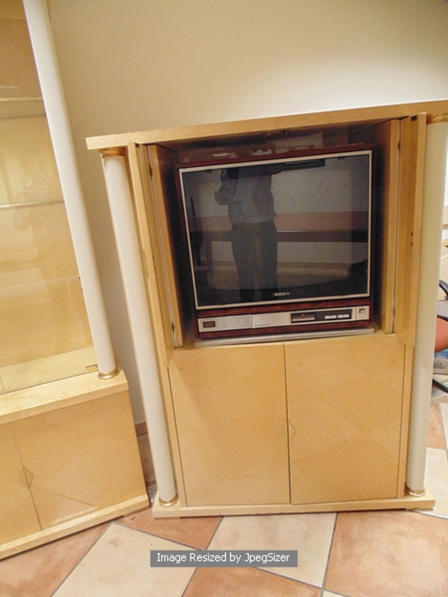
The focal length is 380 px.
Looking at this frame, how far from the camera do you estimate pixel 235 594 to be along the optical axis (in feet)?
3.79

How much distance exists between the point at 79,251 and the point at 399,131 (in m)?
1.10

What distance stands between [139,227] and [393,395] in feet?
3.30

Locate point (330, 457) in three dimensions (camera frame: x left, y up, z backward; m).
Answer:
(-0.38, -0.56, -1.34)

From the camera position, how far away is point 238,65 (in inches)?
66.5

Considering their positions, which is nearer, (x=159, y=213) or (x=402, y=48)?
(x=159, y=213)

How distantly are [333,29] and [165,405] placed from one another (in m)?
1.83

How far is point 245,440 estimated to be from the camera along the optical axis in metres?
1.34

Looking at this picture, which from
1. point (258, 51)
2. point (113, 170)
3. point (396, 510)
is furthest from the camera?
point (258, 51)

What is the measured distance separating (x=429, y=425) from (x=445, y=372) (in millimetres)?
510

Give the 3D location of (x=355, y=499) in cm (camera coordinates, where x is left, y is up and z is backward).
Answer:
(-48, -73, -138)

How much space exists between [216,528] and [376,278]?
3.50 feet

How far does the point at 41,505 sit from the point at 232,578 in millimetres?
730

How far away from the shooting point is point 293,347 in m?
1.24

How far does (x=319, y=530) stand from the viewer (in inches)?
52.7

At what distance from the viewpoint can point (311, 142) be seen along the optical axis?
147 cm

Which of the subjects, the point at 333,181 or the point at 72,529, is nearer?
the point at 333,181

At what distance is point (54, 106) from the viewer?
123cm

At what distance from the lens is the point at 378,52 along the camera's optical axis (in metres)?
1.84

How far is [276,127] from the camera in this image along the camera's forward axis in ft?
3.40

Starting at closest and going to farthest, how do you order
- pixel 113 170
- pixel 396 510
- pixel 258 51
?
pixel 113 170 → pixel 396 510 → pixel 258 51

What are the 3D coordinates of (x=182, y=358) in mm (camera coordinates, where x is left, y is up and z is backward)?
(140, -199, -1264)
